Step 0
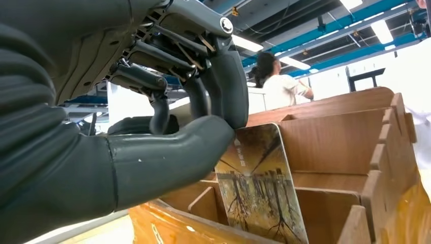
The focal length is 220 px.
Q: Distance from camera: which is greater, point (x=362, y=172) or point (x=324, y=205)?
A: Point (x=362, y=172).
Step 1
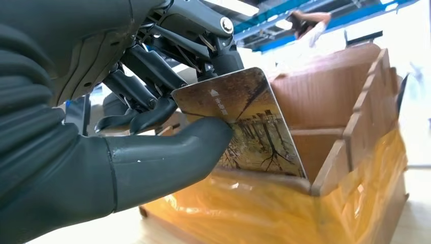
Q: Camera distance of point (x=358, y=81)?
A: 16.0 centimetres.
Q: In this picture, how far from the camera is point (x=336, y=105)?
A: 17.3 centimetres.
